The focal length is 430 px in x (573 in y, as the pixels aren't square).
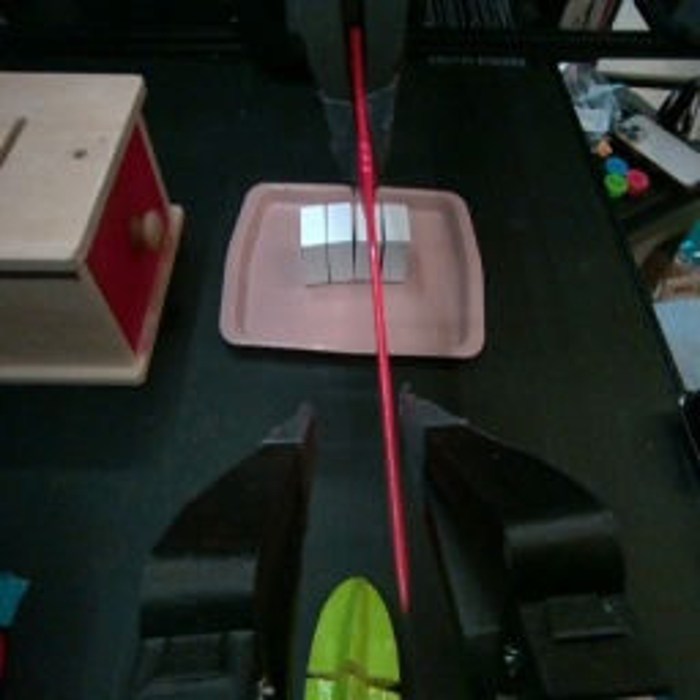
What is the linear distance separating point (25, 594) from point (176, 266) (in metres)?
0.224

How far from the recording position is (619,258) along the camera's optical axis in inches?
16.03

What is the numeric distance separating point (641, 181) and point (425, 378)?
634 mm

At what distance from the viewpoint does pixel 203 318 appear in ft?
1.231

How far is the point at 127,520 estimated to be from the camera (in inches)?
11.76

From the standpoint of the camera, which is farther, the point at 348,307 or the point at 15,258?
the point at 348,307

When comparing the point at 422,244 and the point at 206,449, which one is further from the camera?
the point at 422,244

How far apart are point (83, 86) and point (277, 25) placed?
0.310 m

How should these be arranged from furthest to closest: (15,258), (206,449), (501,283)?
(501,283), (206,449), (15,258)

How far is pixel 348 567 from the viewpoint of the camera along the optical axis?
286 mm

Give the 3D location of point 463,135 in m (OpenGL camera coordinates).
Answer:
(0.128, 0.187, -0.489)

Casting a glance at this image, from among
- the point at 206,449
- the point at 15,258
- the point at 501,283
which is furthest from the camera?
the point at 501,283

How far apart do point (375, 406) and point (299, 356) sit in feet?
0.234

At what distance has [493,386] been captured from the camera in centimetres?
34.8

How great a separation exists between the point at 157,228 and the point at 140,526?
0.170 m

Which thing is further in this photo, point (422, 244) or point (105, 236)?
point (422, 244)

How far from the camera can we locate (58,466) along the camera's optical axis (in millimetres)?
316

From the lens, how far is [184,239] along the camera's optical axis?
41.8cm

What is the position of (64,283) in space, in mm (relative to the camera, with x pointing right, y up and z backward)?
(-187, 34, -276)

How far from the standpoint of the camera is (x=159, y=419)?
0.333 meters

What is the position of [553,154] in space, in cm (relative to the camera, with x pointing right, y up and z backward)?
(22.5, 16.6, -47.4)

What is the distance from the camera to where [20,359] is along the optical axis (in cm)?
33.2

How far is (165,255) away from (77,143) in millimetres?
104
